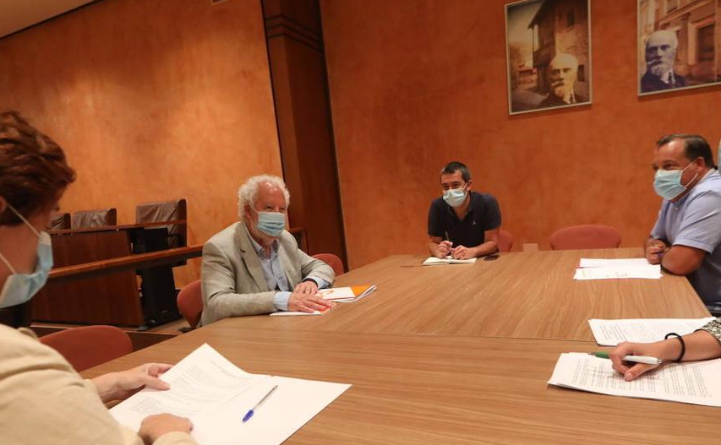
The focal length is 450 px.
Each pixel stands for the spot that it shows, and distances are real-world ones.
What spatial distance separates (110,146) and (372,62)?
11.1 feet

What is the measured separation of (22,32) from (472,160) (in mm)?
5823

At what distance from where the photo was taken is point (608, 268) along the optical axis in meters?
1.96

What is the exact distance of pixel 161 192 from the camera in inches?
212

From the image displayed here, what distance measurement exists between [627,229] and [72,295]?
5.14 m

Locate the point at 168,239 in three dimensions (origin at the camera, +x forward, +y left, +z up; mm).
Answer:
(4566, 1820, -171)

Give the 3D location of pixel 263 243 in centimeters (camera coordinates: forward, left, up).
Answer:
(222, 45, -10)

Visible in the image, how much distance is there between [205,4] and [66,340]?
3.95m

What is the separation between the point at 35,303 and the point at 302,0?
13.1 feet

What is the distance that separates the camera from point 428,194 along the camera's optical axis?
4.40 metres

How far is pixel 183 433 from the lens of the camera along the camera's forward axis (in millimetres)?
763

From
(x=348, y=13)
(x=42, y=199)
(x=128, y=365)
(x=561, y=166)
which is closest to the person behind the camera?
(x=42, y=199)

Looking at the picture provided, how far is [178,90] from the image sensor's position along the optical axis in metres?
5.00

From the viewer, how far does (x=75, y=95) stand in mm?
5861

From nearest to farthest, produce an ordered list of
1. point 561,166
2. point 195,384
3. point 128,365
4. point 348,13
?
point 195,384 → point 128,365 → point 561,166 → point 348,13

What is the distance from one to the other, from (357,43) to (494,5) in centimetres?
135

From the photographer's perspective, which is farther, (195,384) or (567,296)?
(567,296)

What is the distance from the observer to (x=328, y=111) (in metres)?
4.80

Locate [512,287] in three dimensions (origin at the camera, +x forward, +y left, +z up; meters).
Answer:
(1.82, -0.64, -0.27)

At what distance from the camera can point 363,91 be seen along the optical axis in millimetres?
4601

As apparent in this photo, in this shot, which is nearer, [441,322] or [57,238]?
[441,322]

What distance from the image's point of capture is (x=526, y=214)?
13.2ft

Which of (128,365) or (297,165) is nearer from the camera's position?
(128,365)
